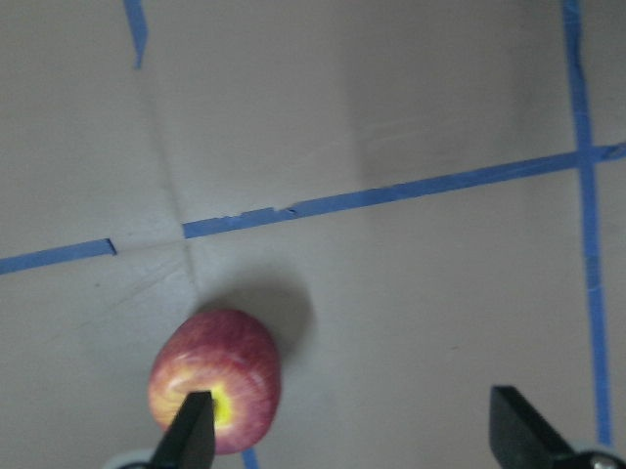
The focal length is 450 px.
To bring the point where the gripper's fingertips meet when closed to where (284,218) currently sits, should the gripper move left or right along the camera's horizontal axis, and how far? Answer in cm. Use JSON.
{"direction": "left", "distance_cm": 3.1}

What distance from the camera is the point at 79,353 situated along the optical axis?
1.012ft

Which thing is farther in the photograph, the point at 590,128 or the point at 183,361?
the point at 590,128

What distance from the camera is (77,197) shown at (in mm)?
284

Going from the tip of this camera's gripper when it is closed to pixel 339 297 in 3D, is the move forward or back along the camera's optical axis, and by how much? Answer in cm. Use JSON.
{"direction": "forward", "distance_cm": 13.5}

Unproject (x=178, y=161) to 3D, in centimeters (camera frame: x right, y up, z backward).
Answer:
(-8.3, 4.5, -27.8)

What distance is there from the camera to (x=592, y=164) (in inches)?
10.70

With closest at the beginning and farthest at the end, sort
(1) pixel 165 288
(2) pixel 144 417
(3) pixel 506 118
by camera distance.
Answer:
(3) pixel 506 118, (1) pixel 165 288, (2) pixel 144 417

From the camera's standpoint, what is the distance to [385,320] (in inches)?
11.71

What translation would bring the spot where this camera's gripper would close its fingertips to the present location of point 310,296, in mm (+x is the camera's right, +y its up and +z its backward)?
(-15, 17, -135)

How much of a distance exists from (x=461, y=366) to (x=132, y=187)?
0.242 meters

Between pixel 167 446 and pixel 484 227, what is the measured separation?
22.8 cm

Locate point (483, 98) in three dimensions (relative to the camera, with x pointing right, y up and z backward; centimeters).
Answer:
(9.8, 8.0, -26.5)

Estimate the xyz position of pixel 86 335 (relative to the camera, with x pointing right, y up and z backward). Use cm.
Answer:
(-15.4, -6.8, -30.5)

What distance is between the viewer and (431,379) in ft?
1.004

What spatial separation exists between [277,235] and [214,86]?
9.7cm

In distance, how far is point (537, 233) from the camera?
0.925 ft

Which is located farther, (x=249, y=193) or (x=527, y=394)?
(x=527, y=394)

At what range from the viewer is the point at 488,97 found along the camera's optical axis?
265mm

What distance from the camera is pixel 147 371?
0.310 m

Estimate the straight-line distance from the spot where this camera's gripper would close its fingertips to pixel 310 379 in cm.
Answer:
15.5

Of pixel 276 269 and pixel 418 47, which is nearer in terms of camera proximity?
pixel 418 47

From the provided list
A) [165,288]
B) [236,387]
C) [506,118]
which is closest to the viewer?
[236,387]

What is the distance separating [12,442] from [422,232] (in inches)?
12.85

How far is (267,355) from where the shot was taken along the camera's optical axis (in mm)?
260

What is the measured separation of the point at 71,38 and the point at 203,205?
0.122m

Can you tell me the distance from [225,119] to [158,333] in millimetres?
148
